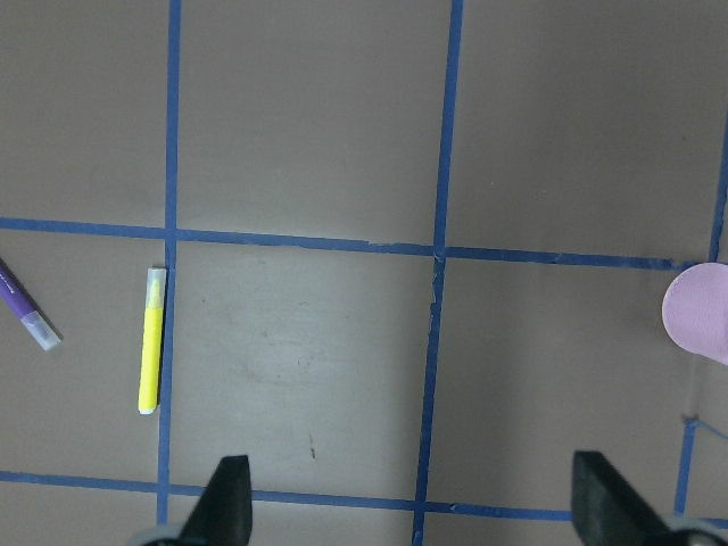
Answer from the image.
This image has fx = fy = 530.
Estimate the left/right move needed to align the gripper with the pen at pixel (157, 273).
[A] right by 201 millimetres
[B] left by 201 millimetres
[B]
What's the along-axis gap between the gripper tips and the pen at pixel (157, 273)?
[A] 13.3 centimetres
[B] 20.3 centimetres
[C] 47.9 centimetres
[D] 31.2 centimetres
[D]
